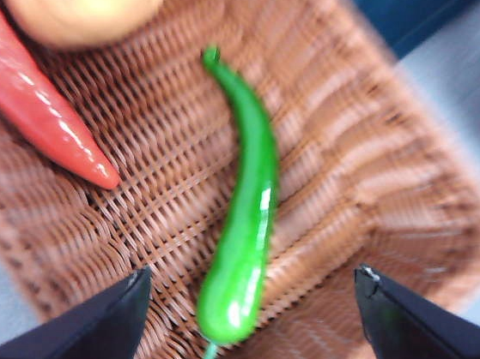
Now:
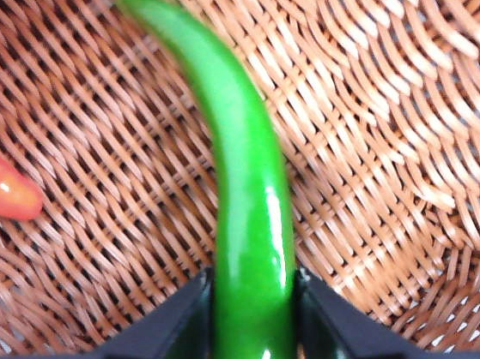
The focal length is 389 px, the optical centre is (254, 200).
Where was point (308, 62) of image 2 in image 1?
[290, 109]
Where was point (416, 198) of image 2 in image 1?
[353, 197]
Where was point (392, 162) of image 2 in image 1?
[338, 173]
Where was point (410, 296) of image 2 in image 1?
[347, 261]
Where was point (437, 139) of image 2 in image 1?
[364, 158]
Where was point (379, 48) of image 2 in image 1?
[330, 103]
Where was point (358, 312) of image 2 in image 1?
on the gripper
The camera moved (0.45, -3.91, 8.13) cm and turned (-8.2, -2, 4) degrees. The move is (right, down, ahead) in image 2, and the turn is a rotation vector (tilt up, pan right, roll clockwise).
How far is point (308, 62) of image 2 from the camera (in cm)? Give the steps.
In image 1: (290, 109)
Lens distortion: small
Without the rotation = (290, 109) rotated by (8.2, 2, -4) degrees = (297, 44)
Shift in y = 44 - 62 = -18 px
Pixels from centre = 44 - 200 = -156 px
Depth = (focal length * move down - pixels from centre * move ahead) / shift = (389 * (-3.91) - (-156) * 8.13) / (-18) = (-1520.99 - (-1268.28)) / (-18) = -252.71 / (-18) = 14.0 cm
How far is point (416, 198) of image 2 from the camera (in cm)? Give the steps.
In image 1: (353, 197)
Lens distortion: small
Without the rotation = (353, 197) rotated by (8.2, 2, -4) degrees = (367, 133)
Shift in y = 133 - 198 = -65 px
Pixels from centre = 133 - 200 = -67 px
Depth = (focal length * move down - pixels from centre * move ahead) / shift = (389 * (-3.91) - (-67) * 8.13) / (-65) = (-1520.99 - (-544.71)) / (-65) = -976.28 / (-65) = 15.0 cm
